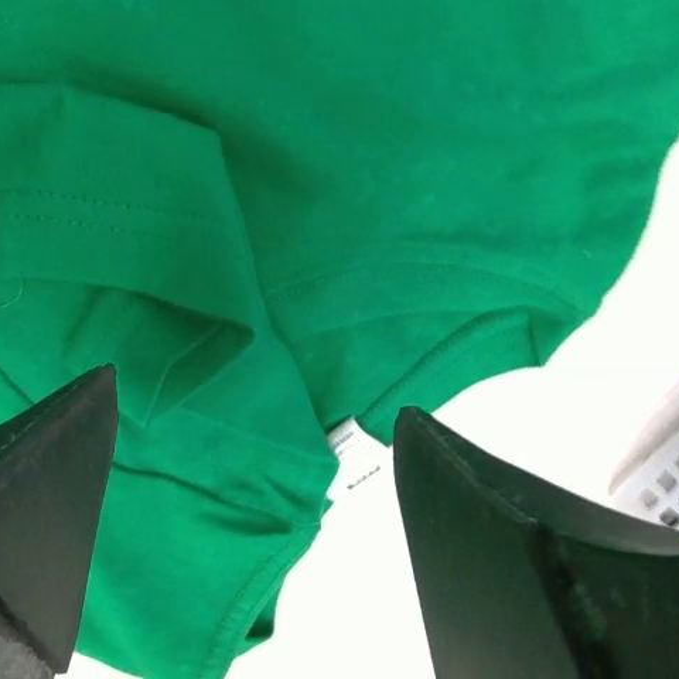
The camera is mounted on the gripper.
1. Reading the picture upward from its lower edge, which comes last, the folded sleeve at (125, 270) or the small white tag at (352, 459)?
the folded sleeve
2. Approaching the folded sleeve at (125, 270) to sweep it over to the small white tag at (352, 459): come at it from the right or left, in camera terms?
left
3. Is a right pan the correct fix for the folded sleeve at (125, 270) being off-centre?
no
